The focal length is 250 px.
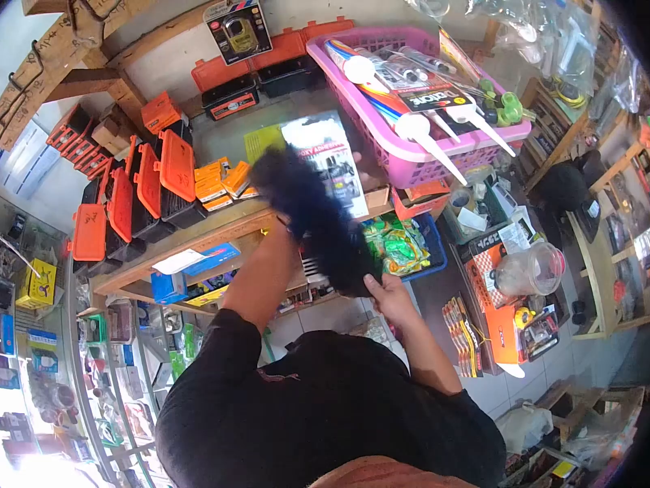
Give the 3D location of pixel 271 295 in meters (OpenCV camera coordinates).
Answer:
(-0.084, 0.082, 0.383)

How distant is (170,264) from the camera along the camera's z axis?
0.447m

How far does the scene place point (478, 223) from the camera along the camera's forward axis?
2.334 feet

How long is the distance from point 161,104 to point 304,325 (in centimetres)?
140.6

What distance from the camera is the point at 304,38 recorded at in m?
0.476

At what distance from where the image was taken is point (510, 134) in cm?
28.2

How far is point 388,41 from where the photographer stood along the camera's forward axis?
456 millimetres

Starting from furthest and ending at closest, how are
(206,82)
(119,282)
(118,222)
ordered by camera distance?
(206,82), (119,282), (118,222)

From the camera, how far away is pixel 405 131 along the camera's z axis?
292 millimetres

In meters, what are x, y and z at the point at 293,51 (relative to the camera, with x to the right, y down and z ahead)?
(-0.066, -0.490, 0.491)

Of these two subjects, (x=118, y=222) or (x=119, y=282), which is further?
(x=119, y=282)

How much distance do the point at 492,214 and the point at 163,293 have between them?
1159 millimetres

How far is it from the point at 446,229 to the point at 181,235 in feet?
2.657

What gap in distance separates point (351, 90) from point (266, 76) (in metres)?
0.323

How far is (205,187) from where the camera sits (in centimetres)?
38.0

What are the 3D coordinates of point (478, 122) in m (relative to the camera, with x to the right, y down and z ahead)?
(0.211, -0.163, 0.262)

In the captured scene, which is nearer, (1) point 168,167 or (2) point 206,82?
(1) point 168,167

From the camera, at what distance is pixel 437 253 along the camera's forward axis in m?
0.835

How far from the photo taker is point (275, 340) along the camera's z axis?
4.890 feet

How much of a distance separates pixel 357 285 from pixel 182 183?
1.114 ft

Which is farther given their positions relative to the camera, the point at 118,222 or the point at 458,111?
the point at 118,222

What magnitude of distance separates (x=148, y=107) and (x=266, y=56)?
0.329m

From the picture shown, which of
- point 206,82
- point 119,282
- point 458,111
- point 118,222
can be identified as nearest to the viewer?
point 458,111
